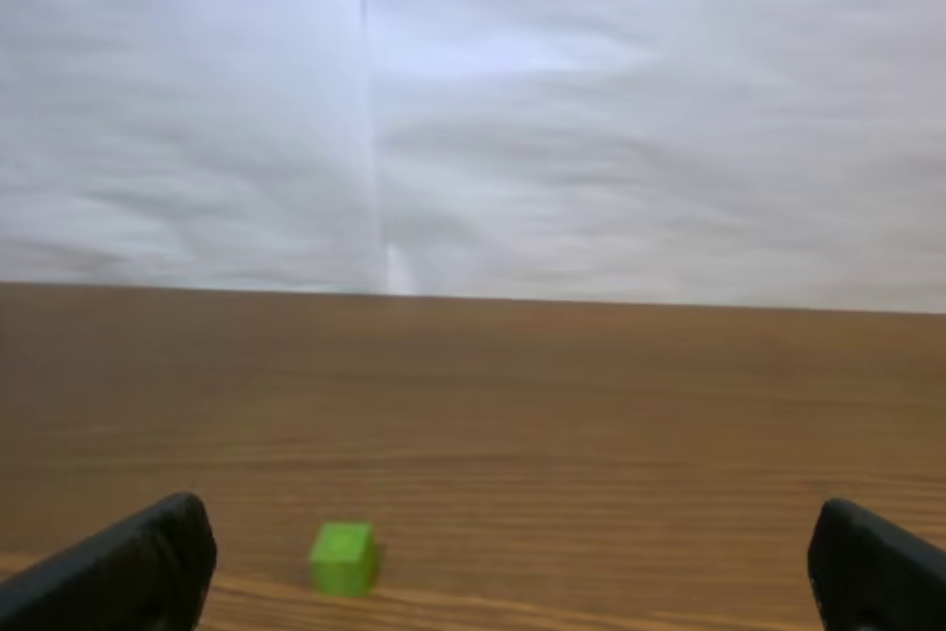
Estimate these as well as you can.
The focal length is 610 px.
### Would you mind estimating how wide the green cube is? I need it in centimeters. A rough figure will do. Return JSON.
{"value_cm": 3}

